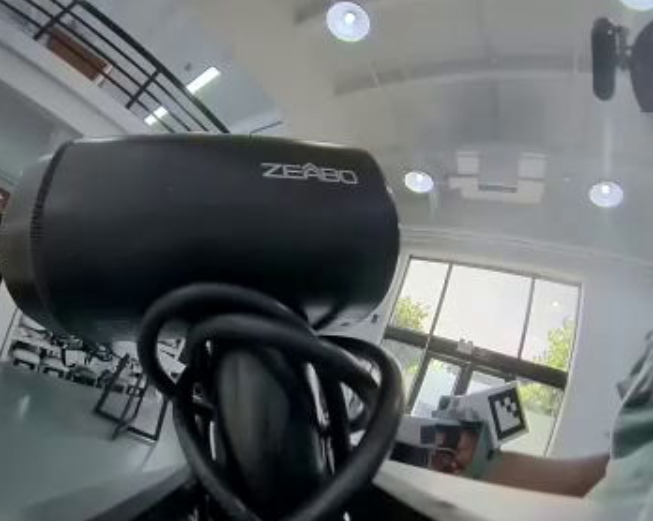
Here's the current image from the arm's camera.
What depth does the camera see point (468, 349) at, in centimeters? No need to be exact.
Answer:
533 centimeters
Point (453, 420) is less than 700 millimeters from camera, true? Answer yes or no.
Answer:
yes
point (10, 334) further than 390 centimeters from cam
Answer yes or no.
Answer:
no
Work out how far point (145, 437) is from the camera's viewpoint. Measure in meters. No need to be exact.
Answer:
1.92 meters
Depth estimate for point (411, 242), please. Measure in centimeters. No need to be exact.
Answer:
682 centimeters
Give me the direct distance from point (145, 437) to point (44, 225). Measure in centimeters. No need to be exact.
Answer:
292 centimeters
